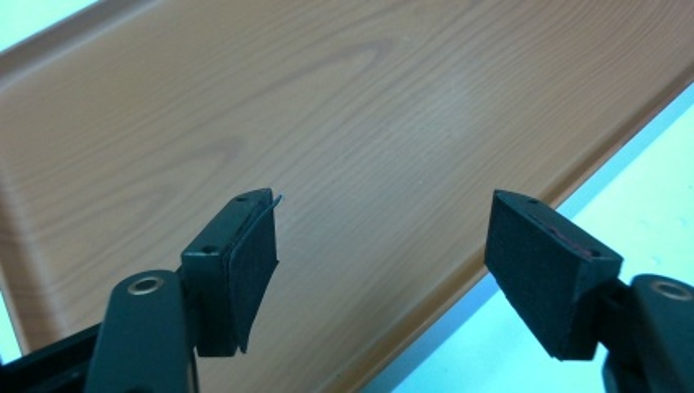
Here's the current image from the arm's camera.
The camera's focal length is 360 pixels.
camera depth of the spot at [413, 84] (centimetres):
19
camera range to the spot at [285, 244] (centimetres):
16
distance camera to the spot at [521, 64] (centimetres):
19
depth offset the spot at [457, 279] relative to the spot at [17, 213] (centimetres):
-3
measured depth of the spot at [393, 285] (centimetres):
15
